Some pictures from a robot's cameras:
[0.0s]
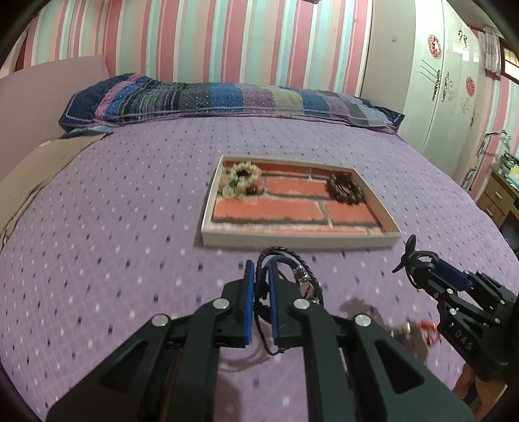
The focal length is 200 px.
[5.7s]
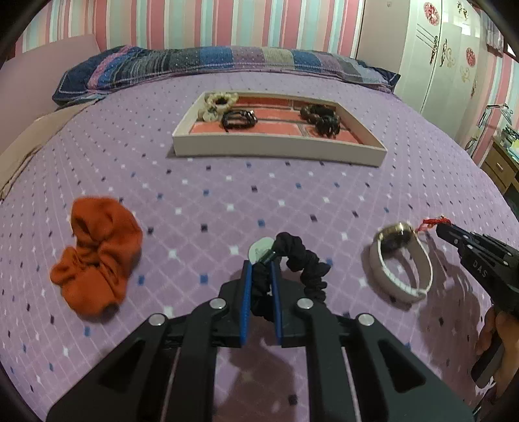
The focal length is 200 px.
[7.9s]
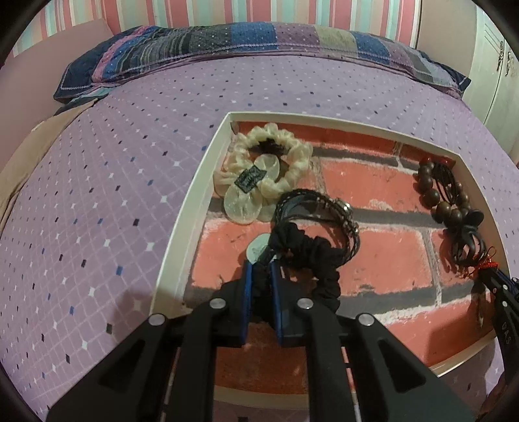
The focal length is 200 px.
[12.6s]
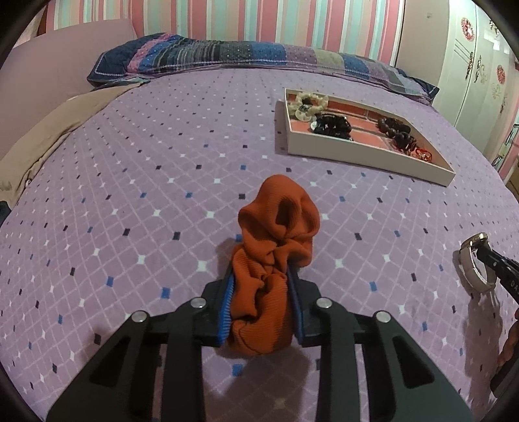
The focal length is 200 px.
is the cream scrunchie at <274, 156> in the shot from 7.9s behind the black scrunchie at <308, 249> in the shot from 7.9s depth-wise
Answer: yes
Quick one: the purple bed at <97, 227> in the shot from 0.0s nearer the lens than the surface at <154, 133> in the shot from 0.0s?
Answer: yes
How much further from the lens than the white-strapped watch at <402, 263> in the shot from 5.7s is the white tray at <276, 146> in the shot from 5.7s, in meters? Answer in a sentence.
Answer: From the viewpoint, the white tray at <276, 146> in the shot from 5.7s is farther than the white-strapped watch at <402, 263> in the shot from 5.7s by approximately 0.10 meters.
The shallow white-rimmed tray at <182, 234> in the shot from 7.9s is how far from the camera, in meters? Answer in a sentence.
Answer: Measured from the camera, the shallow white-rimmed tray at <182, 234> in the shot from 7.9s is 0.12 meters away.
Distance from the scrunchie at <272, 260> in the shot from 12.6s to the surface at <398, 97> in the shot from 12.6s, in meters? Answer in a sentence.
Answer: As the crow flies, the surface at <398, 97> in the shot from 12.6s to the scrunchie at <272, 260> in the shot from 12.6s is 1.21 meters.
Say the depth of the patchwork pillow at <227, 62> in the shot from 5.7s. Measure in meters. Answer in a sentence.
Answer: The distance between the lens and the patchwork pillow at <227, 62> in the shot from 5.7s is 0.78 meters.
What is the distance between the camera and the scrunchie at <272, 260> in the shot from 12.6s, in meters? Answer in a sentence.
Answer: The distance from the camera to the scrunchie at <272, 260> in the shot from 12.6s is 0.10 meters.
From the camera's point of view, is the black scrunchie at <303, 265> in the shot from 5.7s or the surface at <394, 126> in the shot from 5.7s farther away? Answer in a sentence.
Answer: In terms of distance to the camera, between the surface at <394, 126> in the shot from 5.7s and the black scrunchie at <303, 265> in the shot from 5.7s the larger belongs to the surface at <394, 126> in the shot from 5.7s.
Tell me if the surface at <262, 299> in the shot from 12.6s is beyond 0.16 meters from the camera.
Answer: no
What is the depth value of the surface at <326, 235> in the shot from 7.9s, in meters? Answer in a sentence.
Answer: The z-distance from the camera to the surface at <326, 235> in the shot from 7.9s is 0.15 meters.
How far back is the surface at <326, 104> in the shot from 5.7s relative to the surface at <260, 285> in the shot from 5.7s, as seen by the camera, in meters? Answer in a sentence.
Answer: Along the depth axis, the surface at <326, 104> in the shot from 5.7s lies beyond the surface at <260, 285> in the shot from 5.7s by 0.32 meters.
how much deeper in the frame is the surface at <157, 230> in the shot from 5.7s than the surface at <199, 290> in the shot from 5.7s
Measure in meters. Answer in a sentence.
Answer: Relative to the camera, the surface at <157, 230> in the shot from 5.7s is deeper than the surface at <199, 290> in the shot from 5.7s by 0.03 meters.
